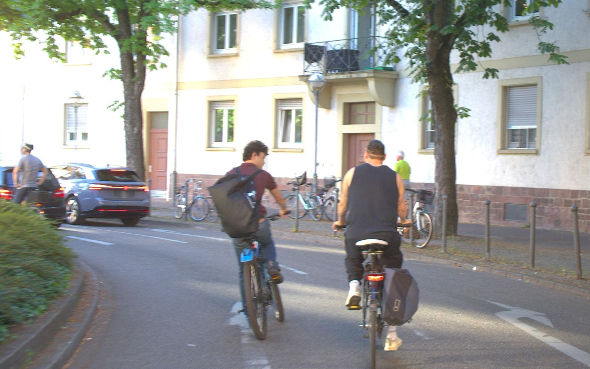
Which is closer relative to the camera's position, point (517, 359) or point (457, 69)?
point (517, 359)

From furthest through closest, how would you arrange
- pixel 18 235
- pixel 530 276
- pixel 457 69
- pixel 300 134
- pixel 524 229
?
pixel 300 134, pixel 524 229, pixel 457 69, pixel 530 276, pixel 18 235

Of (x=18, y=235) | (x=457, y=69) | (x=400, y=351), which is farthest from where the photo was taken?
(x=457, y=69)

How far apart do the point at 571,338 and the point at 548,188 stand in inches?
583

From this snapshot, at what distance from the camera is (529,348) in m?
9.14

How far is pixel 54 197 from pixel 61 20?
1307cm

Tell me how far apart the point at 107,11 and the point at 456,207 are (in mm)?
14145

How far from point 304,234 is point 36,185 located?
5.89 meters

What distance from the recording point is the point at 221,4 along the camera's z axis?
30.4 metres

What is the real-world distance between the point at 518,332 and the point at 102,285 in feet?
16.7

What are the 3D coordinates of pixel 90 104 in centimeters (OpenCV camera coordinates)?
(-739, -276, 3832)

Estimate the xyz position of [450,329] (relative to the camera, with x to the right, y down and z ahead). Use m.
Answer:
(1.51, 1.42, 10.11)

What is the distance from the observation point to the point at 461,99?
2193cm

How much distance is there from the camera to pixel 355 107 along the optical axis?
30566 mm

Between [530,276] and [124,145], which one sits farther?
[124,145]

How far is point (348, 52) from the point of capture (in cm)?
2939

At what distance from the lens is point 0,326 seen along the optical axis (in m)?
7.45

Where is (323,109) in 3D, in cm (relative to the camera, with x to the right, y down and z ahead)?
(92, -210, 3140)

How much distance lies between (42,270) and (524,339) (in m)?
4.56

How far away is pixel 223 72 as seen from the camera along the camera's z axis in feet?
113

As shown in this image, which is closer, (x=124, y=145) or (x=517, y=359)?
(x=517, y=359)

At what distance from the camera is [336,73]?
2952 cm

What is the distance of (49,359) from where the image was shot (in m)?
7.76
